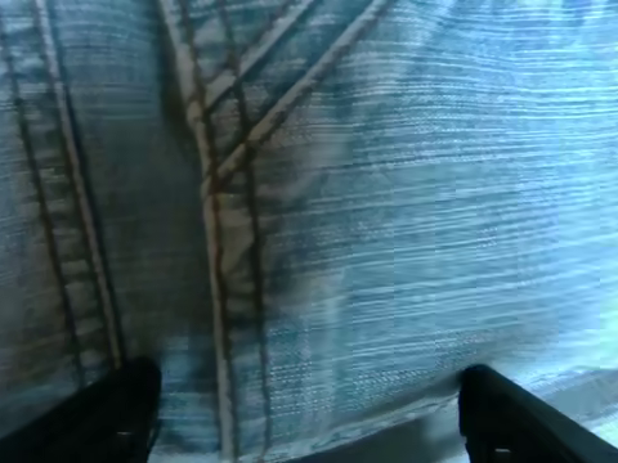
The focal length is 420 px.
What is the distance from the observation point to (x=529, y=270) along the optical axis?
10.1 centimetres

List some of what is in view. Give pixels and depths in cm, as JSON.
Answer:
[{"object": "denim", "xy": [415, 193], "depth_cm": 9.5}]

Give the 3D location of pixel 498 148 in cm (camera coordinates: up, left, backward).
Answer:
(1.9, -4.4, -9.6)

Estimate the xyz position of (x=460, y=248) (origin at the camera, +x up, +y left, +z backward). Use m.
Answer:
(-0.004, -0.036, -0.098)

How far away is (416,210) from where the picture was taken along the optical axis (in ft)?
0.31

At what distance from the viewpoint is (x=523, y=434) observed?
69 millimetres

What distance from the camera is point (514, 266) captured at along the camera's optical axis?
101 millimetres

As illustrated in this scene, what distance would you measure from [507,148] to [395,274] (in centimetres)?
3.9

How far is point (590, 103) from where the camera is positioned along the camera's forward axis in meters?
0.10

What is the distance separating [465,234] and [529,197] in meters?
0.02

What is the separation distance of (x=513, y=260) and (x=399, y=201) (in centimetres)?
3.3

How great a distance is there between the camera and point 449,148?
9.4 centimetres

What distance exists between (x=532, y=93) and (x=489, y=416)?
71 millimetres

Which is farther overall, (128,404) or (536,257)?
(536,257)

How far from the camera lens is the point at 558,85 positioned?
9.6cm

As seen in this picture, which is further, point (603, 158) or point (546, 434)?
point (603, 158)

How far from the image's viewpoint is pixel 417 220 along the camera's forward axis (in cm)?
9.6
